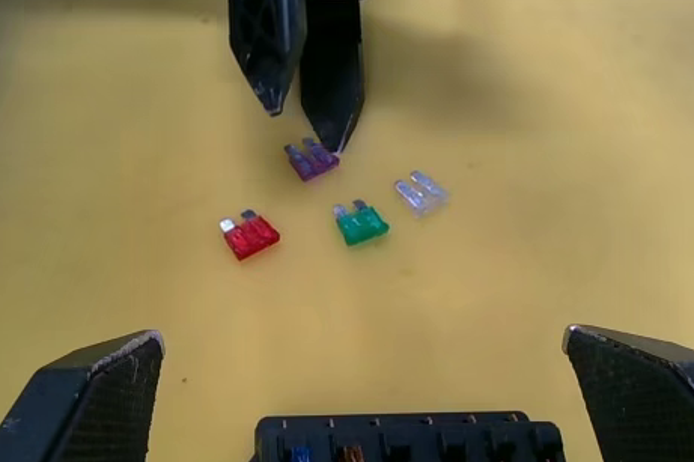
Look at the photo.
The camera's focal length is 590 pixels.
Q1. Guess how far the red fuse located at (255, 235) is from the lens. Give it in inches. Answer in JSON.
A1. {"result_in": 8.7}

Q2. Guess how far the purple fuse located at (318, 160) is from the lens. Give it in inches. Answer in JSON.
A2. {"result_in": 9.6}

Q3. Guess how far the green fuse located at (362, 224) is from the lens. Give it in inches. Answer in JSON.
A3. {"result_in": 9.0}

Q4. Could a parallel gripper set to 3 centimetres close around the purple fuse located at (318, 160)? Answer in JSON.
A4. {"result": true}

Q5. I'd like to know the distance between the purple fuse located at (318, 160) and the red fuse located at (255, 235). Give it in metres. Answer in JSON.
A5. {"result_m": 0.047}

